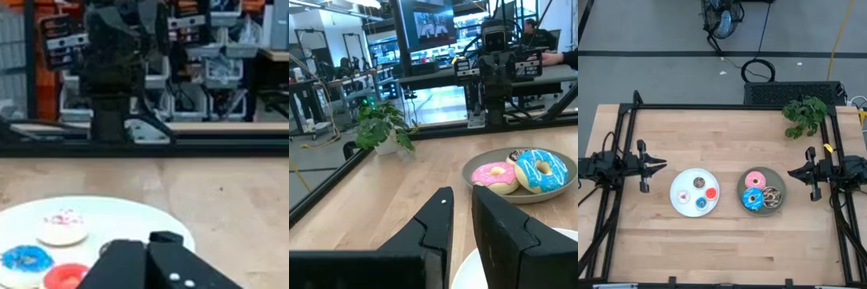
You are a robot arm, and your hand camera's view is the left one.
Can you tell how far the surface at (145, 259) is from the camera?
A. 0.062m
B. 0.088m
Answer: B. 0.088m
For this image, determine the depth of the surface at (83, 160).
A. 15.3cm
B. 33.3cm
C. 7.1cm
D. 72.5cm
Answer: D. 72.5cm
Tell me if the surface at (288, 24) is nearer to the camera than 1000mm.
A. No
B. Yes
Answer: A. No
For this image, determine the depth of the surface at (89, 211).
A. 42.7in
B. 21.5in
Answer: B. 21.5in
